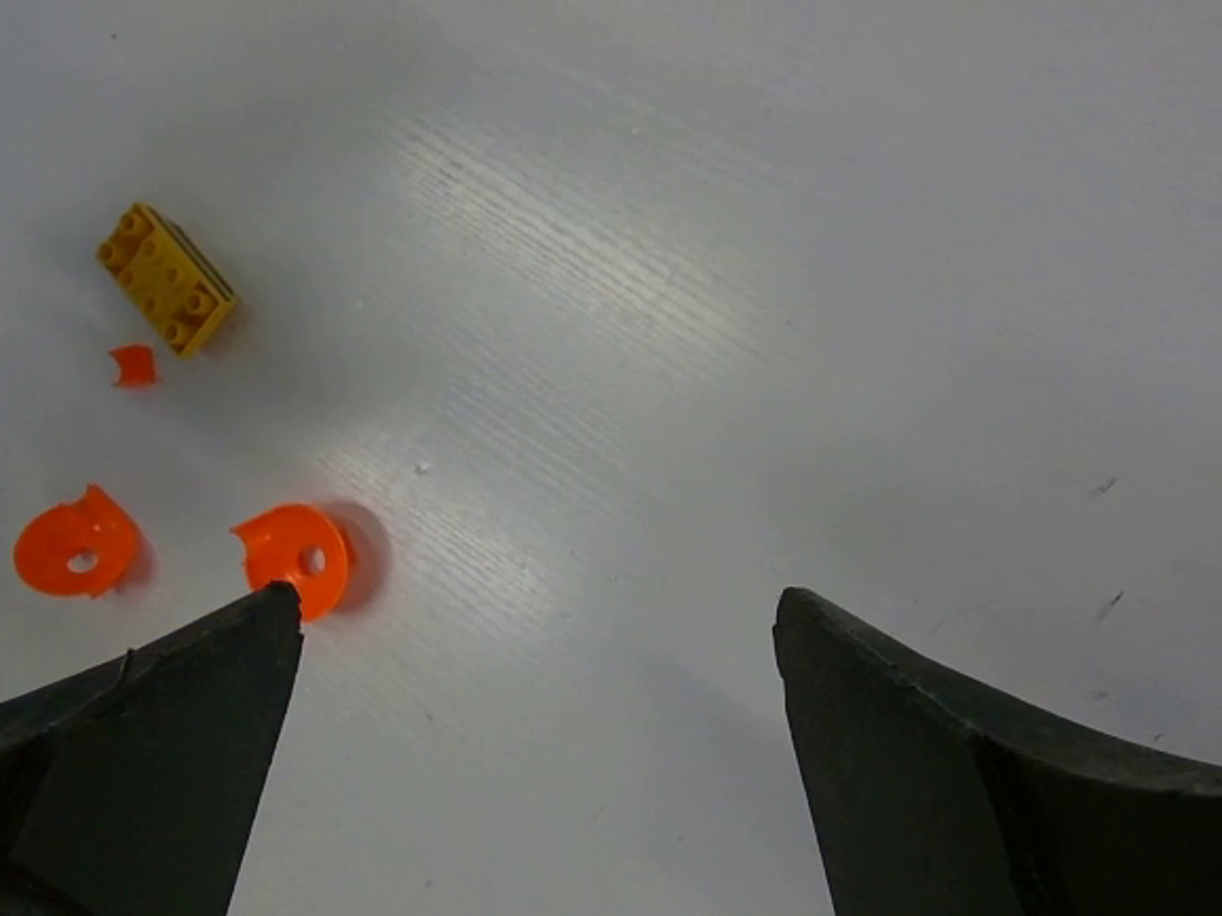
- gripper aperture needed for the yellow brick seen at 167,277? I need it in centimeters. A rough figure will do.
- 4cm
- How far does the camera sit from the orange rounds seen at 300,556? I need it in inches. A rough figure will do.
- 13in
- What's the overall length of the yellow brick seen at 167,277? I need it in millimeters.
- 64mm
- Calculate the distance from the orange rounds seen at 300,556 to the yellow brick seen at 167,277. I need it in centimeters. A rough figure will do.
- 13cm
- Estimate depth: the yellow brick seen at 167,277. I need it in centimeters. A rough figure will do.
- 34cm
